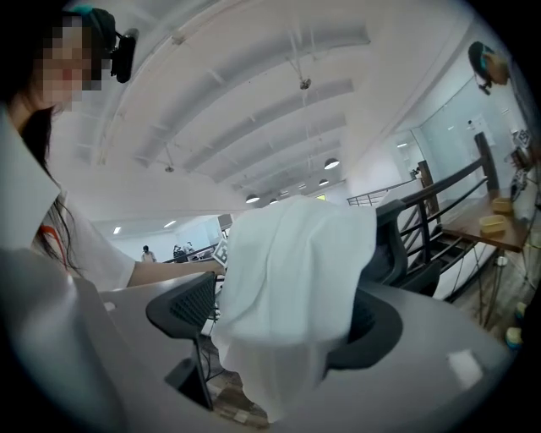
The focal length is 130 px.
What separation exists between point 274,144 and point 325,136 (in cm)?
195.9

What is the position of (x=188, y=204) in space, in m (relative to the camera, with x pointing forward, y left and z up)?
(3.662, 2.554, 0.299)

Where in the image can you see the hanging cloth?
(287, 287)

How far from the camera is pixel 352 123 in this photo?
313.1cm

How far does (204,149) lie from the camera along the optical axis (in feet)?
10.515

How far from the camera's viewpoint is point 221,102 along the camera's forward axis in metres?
2.025

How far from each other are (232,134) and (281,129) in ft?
4.870

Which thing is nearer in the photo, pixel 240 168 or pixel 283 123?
pixel 283 123

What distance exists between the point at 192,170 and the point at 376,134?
558.9 centimetres

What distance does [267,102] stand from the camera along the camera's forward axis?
2.409 metres

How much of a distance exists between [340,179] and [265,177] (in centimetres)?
420.8

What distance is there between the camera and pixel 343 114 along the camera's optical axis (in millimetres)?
3166

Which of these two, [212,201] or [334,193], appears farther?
[334,193]

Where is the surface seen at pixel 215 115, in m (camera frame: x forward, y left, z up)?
(2.306, 1.187, 2.183)

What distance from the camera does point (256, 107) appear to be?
2.485 meters

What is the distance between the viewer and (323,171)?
21.125 ft

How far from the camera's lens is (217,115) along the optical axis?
91.60 inches
